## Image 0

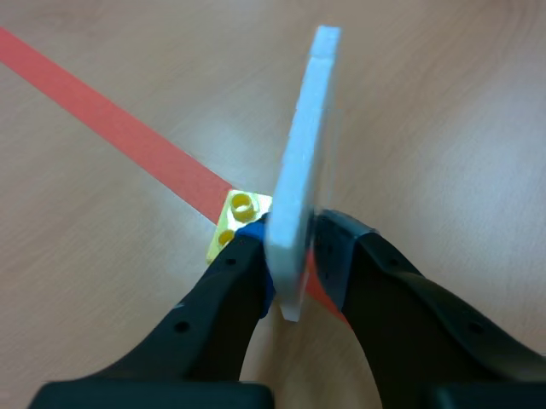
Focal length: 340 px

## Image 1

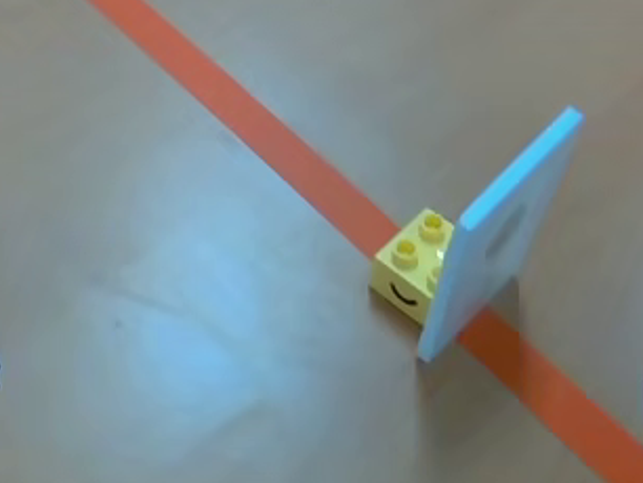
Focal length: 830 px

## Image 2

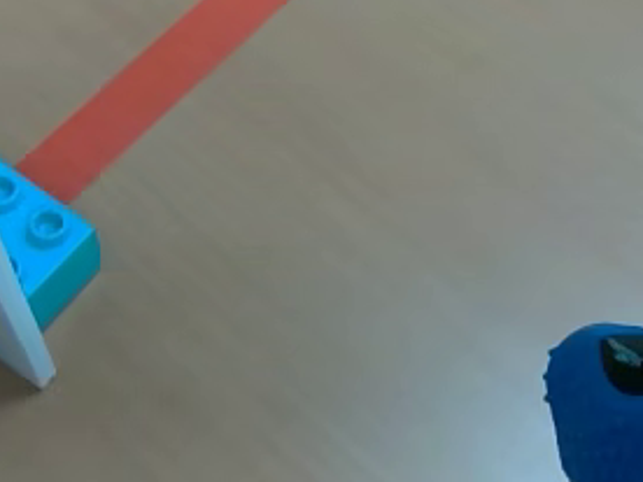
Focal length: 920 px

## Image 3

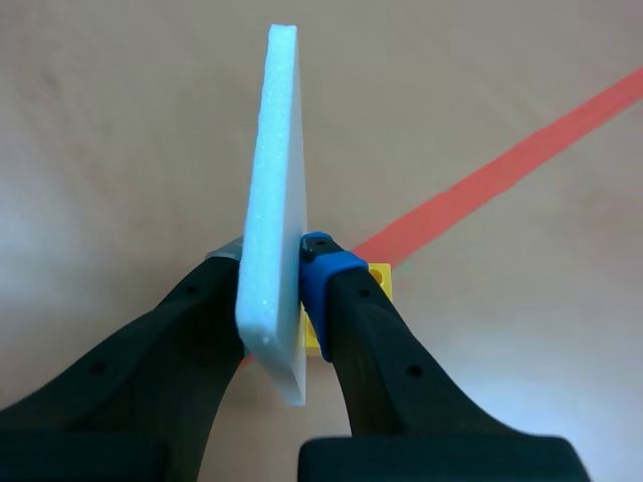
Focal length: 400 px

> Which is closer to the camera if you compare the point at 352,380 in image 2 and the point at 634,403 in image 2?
the point at 634,403 in image 2
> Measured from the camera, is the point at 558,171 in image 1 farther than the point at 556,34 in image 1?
no
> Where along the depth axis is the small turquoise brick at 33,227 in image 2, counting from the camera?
about 226 mm
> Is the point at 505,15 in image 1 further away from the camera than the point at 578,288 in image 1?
yes
